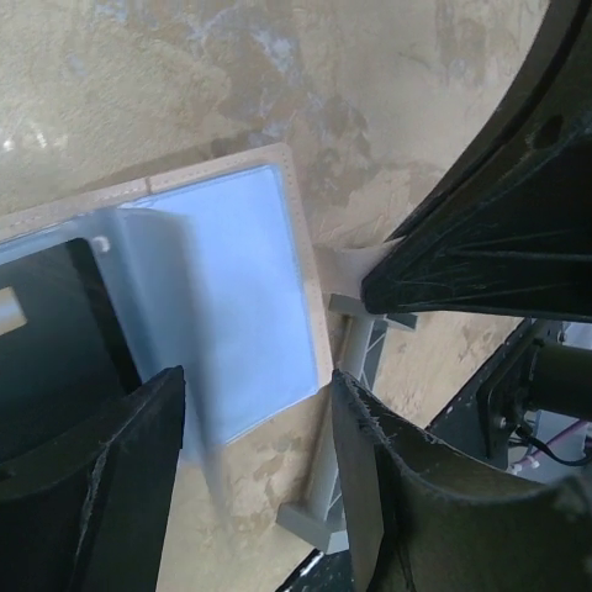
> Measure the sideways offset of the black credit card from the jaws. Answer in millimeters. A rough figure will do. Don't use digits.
left sixty-six millimetres
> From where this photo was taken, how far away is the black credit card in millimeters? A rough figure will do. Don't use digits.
one hundred twenty-six millimetres
